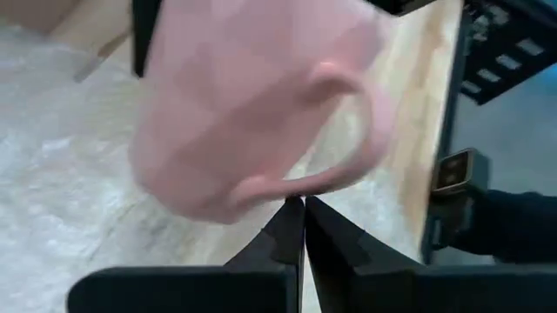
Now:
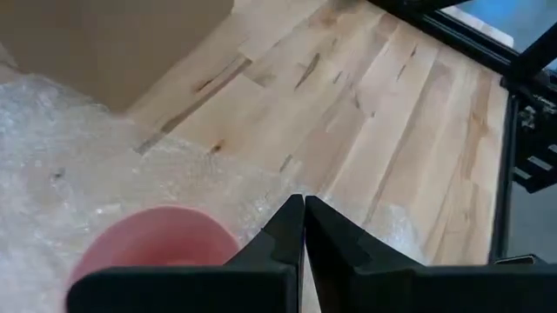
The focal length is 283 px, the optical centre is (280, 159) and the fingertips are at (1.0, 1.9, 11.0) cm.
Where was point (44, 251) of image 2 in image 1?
out of view
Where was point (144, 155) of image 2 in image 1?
[85, 83]
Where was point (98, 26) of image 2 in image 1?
out of view
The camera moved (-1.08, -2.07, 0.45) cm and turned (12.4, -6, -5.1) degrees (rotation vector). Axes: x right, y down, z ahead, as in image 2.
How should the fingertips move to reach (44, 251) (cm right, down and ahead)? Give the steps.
In image 1: out of view, so can't triangulate
Depth by eye ≈ 22.5 cm
Right of the camera ≈ -19.1 cm
Down from the camera ≈ 7.5 cm
Offset = (right, down, depth) - fingertips = (-19.1, 7.5, 22.5) - (1.0, 1.9, 11.0) = (-20.1, 5.6, 11.5) cm
Is that point where the fingertips would close? no
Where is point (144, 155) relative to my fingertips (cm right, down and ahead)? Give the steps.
In image 1: (85, 83)
Lens distortion: small
With the camera's turn undone = (85, 83) rotated by (-12.4, 6, 5.1) degrees = (136, 135)
Parallax in y = 135 - 155 = -20 px
Pixels from centre = 135 - 159 = -24 px
Depth = (focal length · move down - pixels from centre · move ahead) / parallax = (283 · (-2.07) - (-24) · 0.45) / (-20) = (-585.81 - (-10.8)) / (-20) = -575.01 / (-20) = 28.8 cm
Right of the camera ≈ -14.0 cm
Down from the camera ≈ -0.4 cm
Offset = (right, down, depth) - fingertips = (-14.0, -0.4, 28.8) - (1.0, 1.9, 11.0) = (-15.0, -2.3, 17.8) cm
Is that point where the fingertips would close? no
